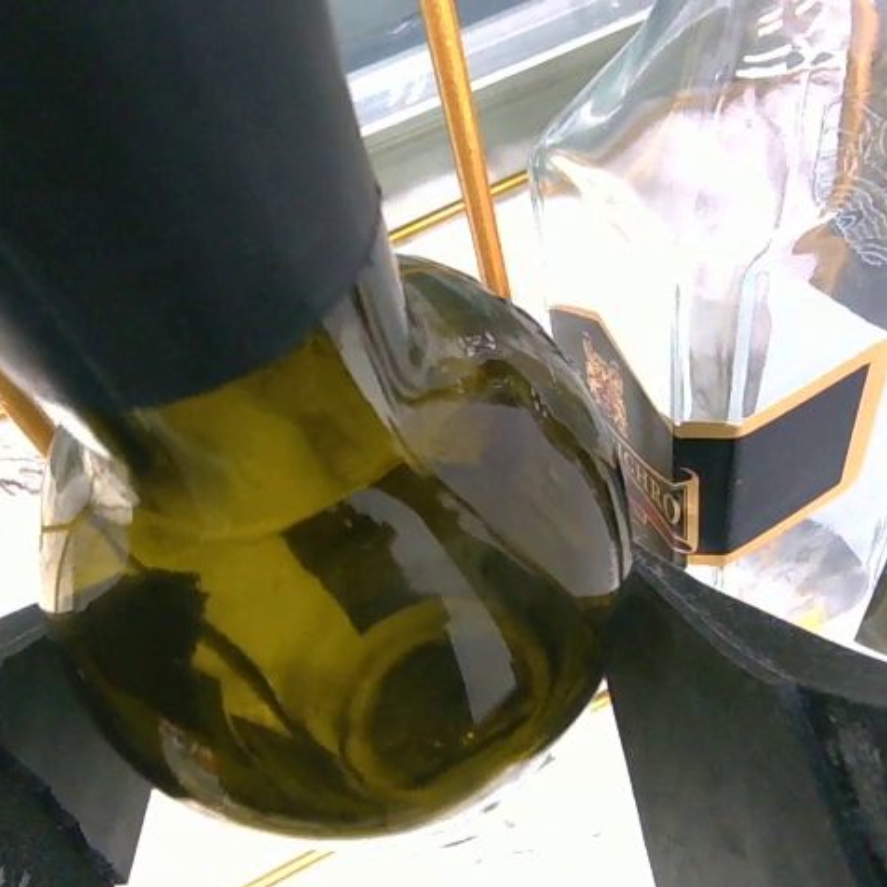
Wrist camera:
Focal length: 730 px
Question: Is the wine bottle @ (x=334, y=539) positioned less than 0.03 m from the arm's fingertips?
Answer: no

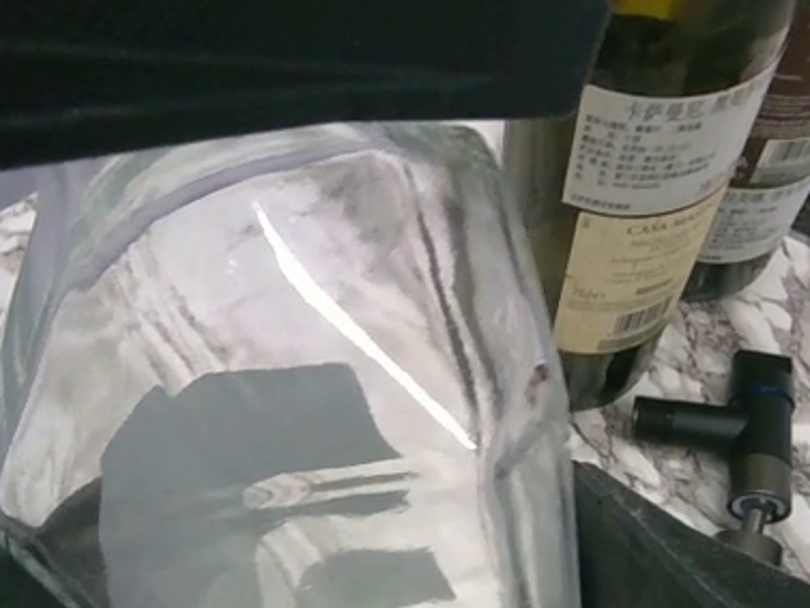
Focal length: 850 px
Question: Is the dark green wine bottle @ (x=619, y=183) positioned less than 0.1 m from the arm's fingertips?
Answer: no

